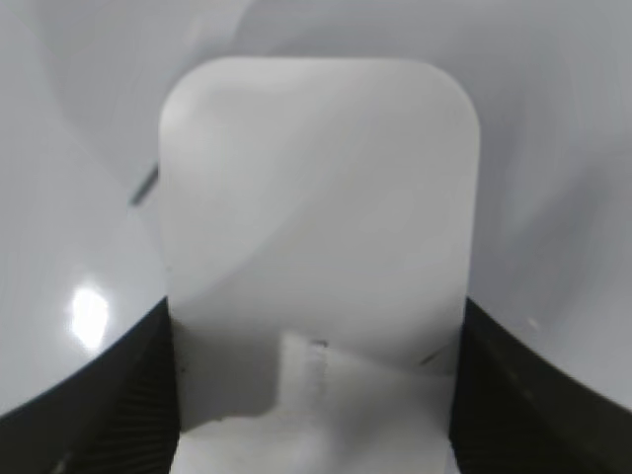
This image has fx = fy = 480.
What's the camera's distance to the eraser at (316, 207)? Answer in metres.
Approx. 0.092 m
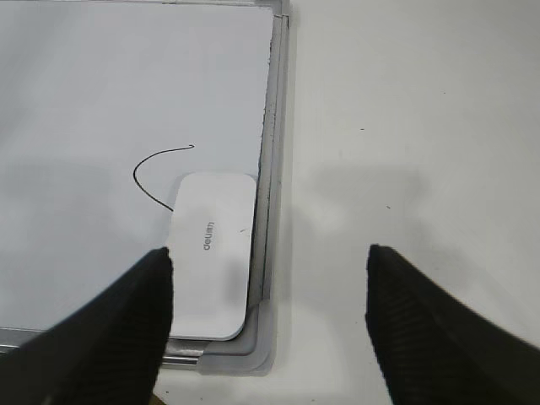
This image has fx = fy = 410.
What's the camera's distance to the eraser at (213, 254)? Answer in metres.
Approx. 0.290 m
